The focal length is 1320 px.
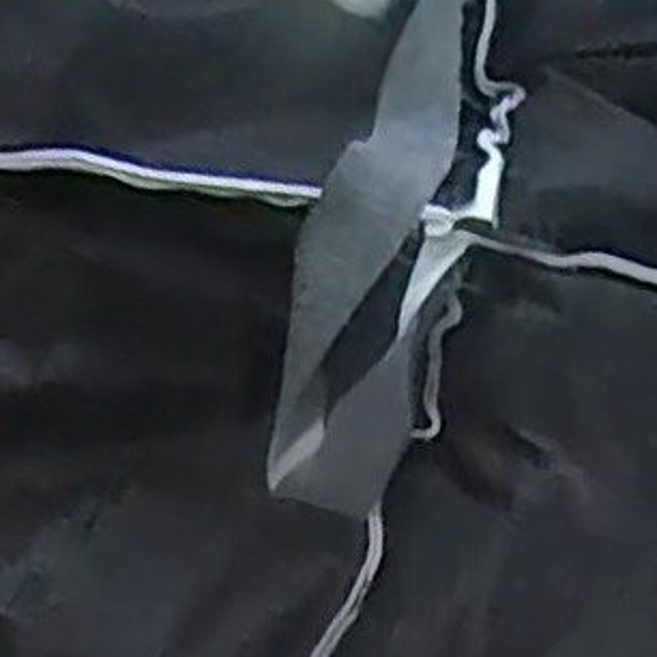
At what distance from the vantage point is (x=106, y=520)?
1.633 feet

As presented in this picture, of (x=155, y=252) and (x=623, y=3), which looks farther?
(x=623, y=3)

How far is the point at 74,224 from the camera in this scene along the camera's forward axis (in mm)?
515

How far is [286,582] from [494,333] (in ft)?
0.39

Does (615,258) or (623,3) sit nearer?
(615,258)

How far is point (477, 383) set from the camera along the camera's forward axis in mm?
471

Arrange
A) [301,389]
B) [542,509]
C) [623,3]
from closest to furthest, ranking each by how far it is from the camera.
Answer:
[542,509] < [301,389] < [623,3]

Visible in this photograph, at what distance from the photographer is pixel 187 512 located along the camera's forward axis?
49.5 cm

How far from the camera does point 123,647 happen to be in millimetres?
484

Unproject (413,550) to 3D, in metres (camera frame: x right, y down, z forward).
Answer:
(0.030, 0.078, 0.460)

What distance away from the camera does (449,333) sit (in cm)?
48.4

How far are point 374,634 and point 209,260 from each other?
154 mm

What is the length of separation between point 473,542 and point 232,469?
98 mm

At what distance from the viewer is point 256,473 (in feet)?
1.62

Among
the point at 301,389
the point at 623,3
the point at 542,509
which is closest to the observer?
the point at 542,509

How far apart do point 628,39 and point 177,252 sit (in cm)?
21.7

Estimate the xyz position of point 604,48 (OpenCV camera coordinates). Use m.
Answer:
(0.117, -0.118, 0.571)

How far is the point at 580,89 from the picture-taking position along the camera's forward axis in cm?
55.9

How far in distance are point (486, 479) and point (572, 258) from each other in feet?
0.28

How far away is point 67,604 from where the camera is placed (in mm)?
491

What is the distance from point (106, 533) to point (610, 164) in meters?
0.24

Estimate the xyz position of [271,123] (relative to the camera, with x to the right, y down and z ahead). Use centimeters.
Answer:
(-2.5, -8.8, 57.0)

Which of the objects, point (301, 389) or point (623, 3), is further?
point (623, 3)
